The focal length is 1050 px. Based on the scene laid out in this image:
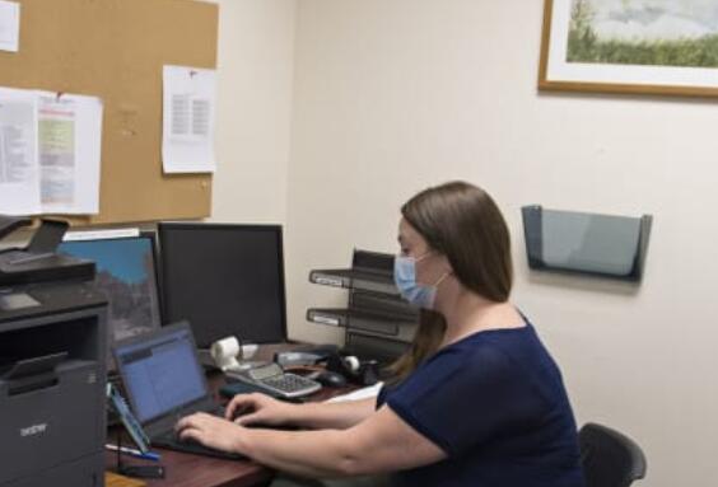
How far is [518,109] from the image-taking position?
9.98 feet

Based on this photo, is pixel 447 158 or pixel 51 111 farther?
pixel 447 158

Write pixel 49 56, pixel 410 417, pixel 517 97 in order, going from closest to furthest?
pixel 410 417
pixel 49 56
pixel 517 97

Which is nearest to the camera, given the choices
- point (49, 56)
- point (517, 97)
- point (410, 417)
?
point (410, 417)

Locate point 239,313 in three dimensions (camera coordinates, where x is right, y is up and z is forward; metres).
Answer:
(-0.33, -0.20, 2.91)

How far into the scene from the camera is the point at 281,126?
3412mm

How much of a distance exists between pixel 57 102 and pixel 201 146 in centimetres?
55

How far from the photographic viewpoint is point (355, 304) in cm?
312

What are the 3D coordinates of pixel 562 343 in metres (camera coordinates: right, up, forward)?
(0.59, -0.29, 3.02)

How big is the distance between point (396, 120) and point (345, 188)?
11.0 inches

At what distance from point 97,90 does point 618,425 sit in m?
1.66

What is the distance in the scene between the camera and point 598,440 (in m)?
2.30

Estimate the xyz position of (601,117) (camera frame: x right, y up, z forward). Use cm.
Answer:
(67, 34, 292)

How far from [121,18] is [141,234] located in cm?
55

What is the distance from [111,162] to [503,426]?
51.0 inches

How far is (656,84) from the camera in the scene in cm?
283

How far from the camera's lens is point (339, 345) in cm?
335

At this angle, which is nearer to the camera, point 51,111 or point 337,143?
point 51,111

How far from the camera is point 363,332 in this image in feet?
10.1

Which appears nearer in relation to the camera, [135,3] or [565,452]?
[565,452]

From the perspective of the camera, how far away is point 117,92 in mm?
2749

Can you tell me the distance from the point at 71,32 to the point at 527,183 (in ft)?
4.24

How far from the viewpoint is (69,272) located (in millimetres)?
1840
